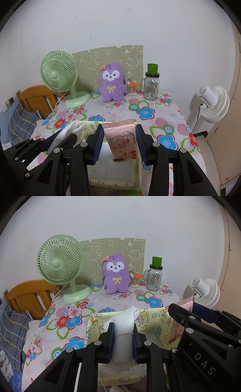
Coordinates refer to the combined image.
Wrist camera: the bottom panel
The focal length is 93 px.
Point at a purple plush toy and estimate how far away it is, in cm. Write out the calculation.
Location: (115, 274)
Edge pixels: (102, 276), (129, 272)
Size in the image = sqrt((129 - 102)^2 + (276 - 272)^2) = 27 px
True size: about 13.8 cm
Depth = focal length * true size / size in the image = 93 * 13.8 / 27 = 47.5 cm
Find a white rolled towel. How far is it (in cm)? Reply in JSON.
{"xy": [125, 321], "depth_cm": 10.8}
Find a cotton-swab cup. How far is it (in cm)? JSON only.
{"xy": [134, 280], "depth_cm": 51.2}
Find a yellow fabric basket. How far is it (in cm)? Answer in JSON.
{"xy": [152, 316], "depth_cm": 23.1}
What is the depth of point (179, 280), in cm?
64.3
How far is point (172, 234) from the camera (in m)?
0.428
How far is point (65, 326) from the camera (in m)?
0.294
